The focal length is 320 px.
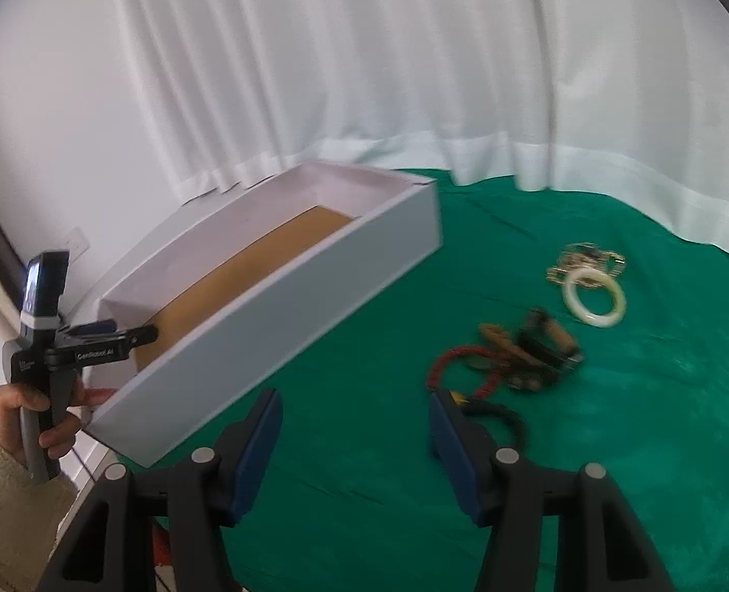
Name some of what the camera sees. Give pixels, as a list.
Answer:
- cream ring bangle (594,301)
- black bracelet (498,414)
- green cloth (617,442)
- red beaded bracelet (455,360)

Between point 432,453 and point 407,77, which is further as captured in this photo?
point 407,77

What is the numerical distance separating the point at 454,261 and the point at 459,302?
0.080 metres

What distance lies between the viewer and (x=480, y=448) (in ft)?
0.253

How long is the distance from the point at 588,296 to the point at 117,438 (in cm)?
54.6

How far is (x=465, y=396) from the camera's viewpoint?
0.261 metres

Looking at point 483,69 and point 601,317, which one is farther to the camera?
point 483,69

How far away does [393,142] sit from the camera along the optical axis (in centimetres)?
64.4

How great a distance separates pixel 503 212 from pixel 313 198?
14.20 inches

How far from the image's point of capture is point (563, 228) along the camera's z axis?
414 millimetres

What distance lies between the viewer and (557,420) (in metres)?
0.217

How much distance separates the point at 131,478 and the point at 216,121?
103.3 centimetres

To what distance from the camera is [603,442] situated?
7.41 inches

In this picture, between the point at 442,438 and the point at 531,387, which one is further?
the point at 531,387

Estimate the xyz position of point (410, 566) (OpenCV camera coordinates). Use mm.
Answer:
(35, 191, 163)

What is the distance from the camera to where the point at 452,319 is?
1.092 feet

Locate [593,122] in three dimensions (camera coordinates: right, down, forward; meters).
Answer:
(0.400, -0.307, 0.384)

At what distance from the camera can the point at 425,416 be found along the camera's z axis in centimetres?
25.6
